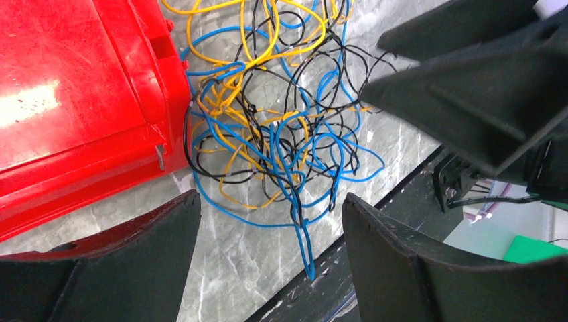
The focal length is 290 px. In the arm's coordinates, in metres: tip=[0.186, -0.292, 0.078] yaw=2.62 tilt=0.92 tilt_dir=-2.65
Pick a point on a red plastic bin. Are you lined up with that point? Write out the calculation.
Red plastic bin: at (95, 88)
Going straight down, the gripper lands at: (221, 175)
Gap right in the image ≈ -0.071 m
Gap up in the image ≈ 0.055 m
Image right, in the arm's axes = (cos(yaw), sin(yaw)) = (cos(2.62), sin(2.62)) = (-0.867, 0.498)
Image up, in the arm's axes = (-sin(yaw), cos(yaw)) = (-0.498, -0.867)
Move = gap right · image right + gap up · image up = -0.071 · (-0.867, 0.498) + 0.055 · (-0.498, -0.867) = (0.034, -0.083) m
Goal = tip + move = (0.186, -0.292) + (0.034, -0.083) = (0.220, -0.375) m
Length of the move = √(0.034² + (-0.083)²) = 0.090 m
Lined up (within 0.02 m)? 0.090 ≥ 0.02, so no
